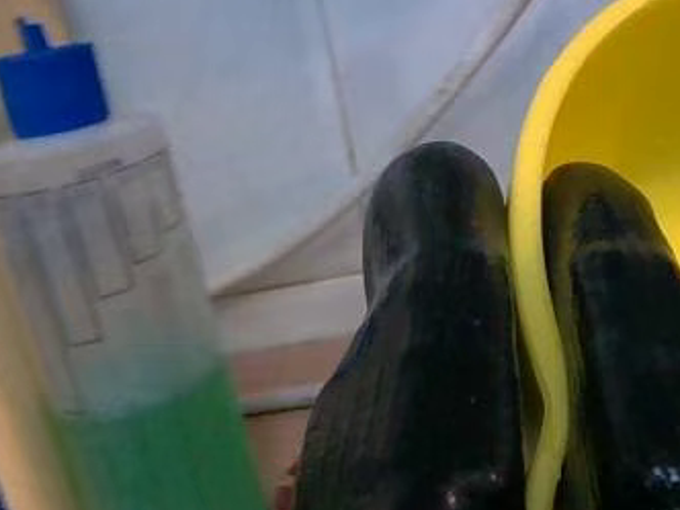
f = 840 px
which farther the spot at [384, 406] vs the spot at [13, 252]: the spot at [13, 252]
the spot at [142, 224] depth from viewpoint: 0.272 metres
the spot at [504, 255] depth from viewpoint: 0.079 metres
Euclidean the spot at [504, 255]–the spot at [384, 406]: 0.023 metres
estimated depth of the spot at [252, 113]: 0.437 metres
